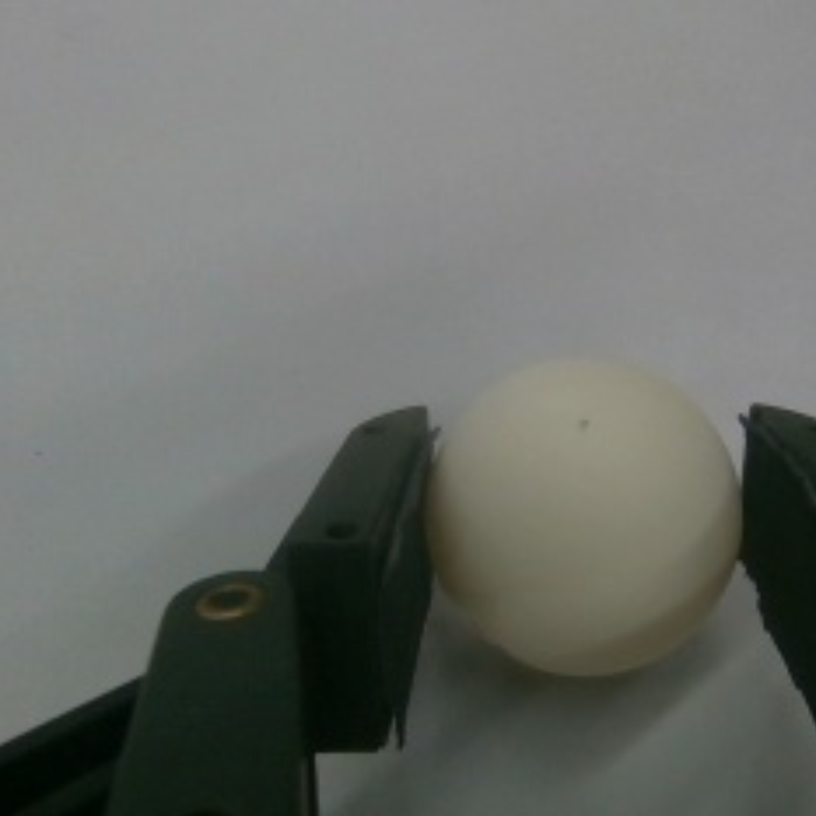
Input: depth from camera for the ball
Answer in centimetres. Format: JSON
Output: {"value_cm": 6.7}
Input: Can the hand, opened 5 centimetres, get around the ball? Format: JSON
Output: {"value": true}
